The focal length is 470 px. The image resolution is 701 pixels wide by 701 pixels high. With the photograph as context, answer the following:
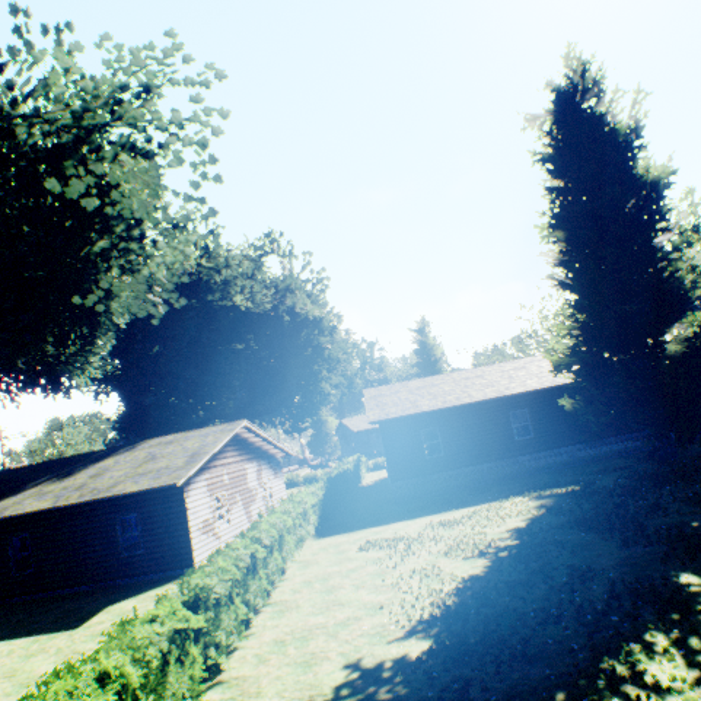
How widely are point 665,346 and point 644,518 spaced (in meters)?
12.8

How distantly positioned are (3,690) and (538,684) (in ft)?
38.6

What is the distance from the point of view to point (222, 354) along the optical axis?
3251cm

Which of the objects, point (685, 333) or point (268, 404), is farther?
point (268, 404)

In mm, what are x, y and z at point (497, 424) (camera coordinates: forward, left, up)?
(24689, -8096, -4106)

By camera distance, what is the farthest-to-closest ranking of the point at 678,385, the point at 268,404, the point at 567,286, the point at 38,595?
the point at 268,404 > the point at 567,286 > the point at 38,595 > the point at 678,385

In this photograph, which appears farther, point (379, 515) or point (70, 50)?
point (379, 515)

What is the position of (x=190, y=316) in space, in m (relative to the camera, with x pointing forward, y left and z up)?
(33.00, 10.73, 2.17)

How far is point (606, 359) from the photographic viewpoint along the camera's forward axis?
21.3 metres

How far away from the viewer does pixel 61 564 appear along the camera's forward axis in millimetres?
19769

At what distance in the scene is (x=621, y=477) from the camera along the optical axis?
61.8 ft

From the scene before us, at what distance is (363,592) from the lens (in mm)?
11852

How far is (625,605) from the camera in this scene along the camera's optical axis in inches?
313

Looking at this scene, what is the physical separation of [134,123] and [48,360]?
9885mm

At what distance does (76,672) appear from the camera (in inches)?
247

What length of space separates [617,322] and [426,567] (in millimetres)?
14911

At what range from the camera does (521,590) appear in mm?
9674

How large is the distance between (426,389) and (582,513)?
13.8 metres

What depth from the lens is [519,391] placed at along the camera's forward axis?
23753 millimetres

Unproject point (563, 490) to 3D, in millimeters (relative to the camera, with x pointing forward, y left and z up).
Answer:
(18759, -9056, -5966)

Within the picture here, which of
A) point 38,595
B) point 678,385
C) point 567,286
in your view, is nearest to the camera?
point 678,385

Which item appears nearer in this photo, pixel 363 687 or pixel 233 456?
pixel 363 687

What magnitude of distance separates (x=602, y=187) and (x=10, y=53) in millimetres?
22036
